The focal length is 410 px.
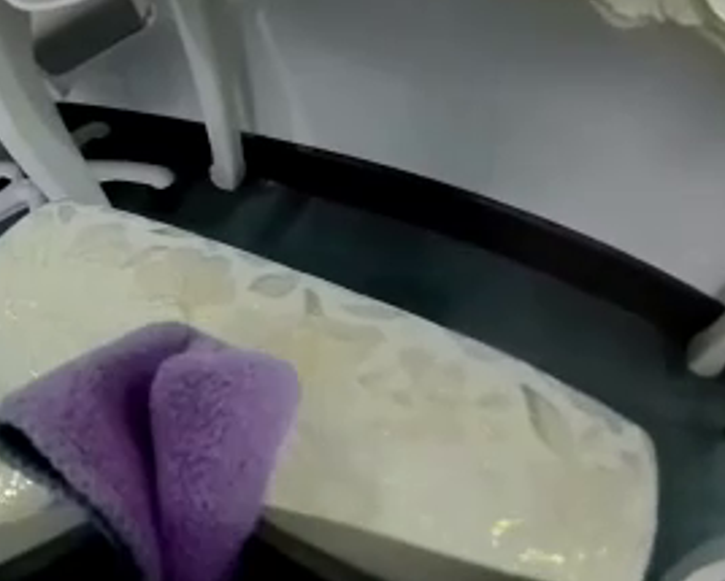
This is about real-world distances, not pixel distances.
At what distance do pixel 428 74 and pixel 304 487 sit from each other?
2.029ft

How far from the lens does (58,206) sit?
0.584ft

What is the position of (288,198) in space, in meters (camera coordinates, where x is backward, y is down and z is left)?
(-0.818, -0.186, 0.141)

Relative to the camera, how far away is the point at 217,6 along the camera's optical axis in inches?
21.13

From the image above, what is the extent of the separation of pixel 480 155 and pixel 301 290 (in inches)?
23.21

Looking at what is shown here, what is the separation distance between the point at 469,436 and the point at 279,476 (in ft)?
0.206

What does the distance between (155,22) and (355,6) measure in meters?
0.357

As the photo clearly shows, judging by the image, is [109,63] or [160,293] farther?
[109,63]

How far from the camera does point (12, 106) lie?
273 millimetres

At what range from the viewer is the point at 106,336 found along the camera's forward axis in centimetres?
13.4

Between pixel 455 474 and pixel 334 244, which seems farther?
pixel 334 244

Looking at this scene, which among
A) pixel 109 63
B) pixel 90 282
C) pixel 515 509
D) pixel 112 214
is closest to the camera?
pixel 515 509

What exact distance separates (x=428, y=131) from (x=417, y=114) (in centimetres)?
3.1

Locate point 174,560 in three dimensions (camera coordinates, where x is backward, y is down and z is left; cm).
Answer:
(-7.4, 6.1, 3.6)

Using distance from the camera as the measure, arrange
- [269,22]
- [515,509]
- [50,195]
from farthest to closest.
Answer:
[269,22] > [50,195] > [515,509]

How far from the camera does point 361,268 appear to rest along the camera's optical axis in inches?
29.26

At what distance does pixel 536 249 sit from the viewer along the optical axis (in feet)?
2.477

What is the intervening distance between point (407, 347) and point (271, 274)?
60 mm

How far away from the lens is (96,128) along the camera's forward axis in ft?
2.612

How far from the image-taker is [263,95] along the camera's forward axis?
700mm

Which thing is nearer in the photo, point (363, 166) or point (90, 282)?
point (90, 282)

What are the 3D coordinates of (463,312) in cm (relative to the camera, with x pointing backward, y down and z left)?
(-72.4, 3.5, -16.8)

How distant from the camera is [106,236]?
0.165m
